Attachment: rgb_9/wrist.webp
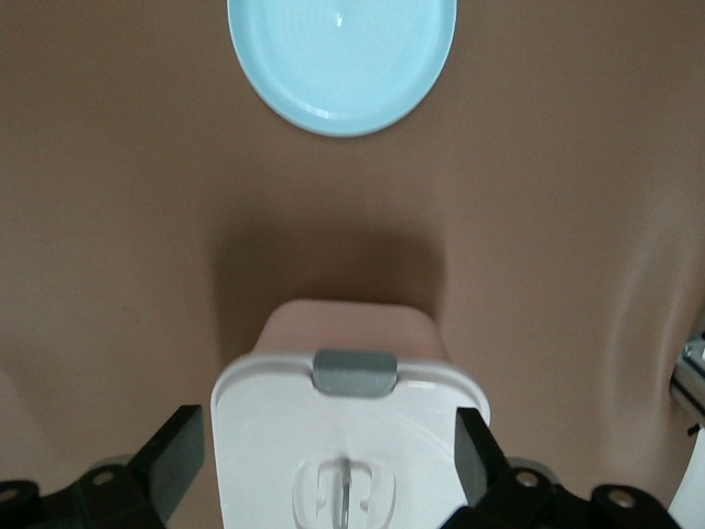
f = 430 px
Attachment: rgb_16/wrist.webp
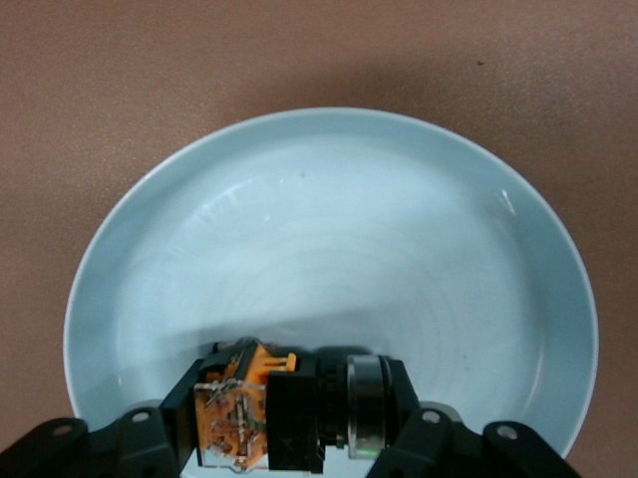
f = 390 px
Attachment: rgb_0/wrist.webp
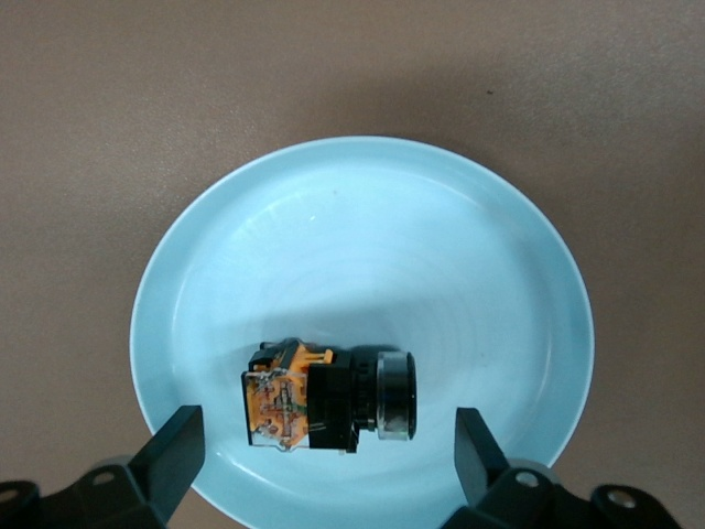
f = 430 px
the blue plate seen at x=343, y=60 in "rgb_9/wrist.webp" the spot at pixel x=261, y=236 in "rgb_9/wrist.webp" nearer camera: blue plate seen at x=343, y=60 in "rgb_9/wrist.webp"
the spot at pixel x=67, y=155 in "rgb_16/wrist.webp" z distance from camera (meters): 0.137
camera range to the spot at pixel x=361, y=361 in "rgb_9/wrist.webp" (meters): 0.332
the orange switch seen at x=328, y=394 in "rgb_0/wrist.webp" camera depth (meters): 0.162
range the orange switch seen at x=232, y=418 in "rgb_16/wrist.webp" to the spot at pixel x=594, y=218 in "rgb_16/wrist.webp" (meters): 0.146
